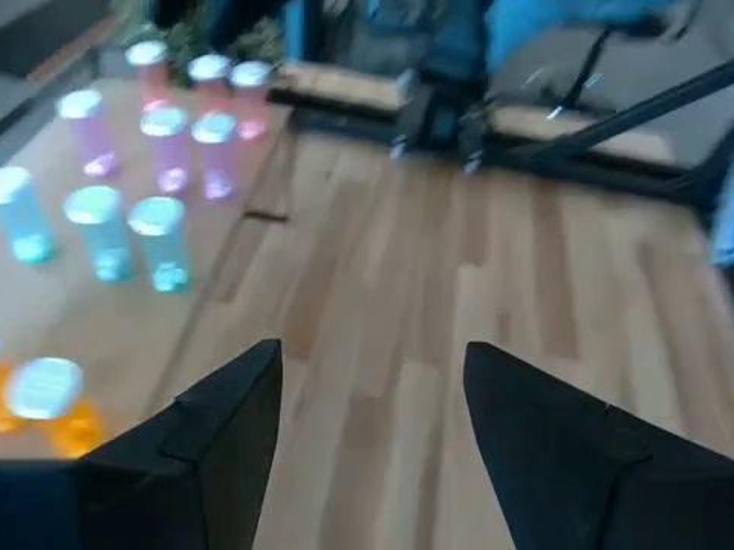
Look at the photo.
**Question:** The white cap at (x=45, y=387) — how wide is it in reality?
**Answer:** Around 1.2 inches across.

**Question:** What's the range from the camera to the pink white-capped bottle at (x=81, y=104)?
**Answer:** It's 14.0 inches away.

